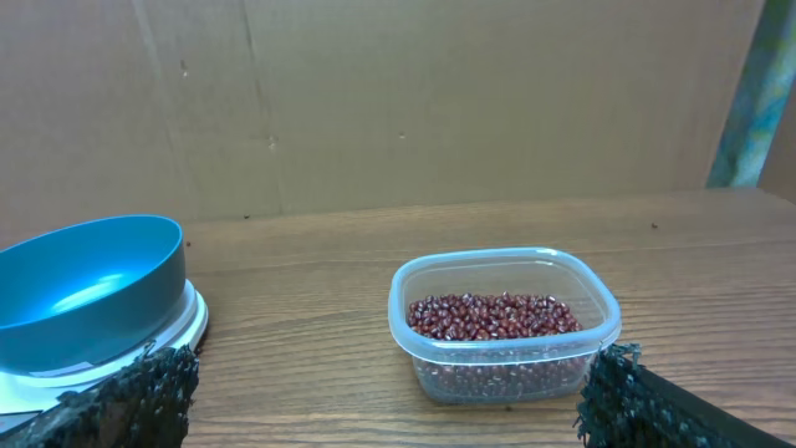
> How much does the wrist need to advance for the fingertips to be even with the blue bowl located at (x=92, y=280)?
26.0 cm forward.
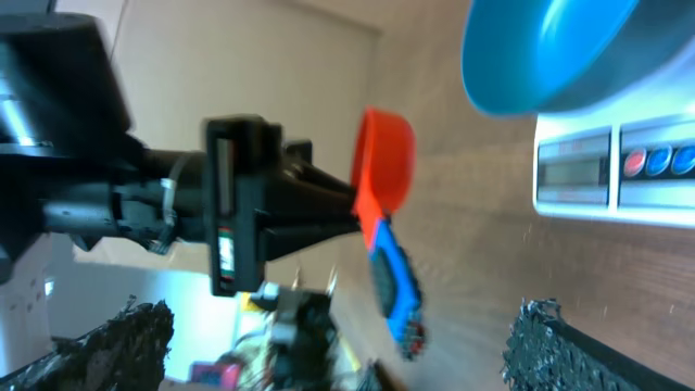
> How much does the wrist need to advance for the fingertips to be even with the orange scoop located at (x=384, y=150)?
9.3 cm forward.
